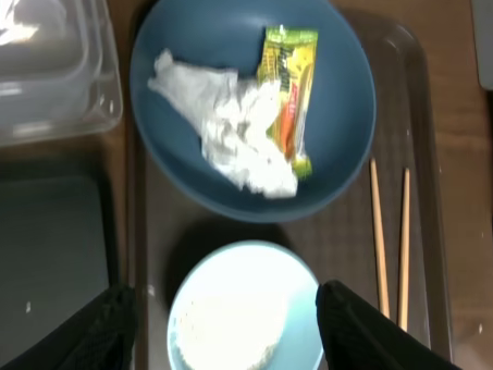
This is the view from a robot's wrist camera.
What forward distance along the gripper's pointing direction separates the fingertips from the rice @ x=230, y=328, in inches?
approximately 4.9 inches
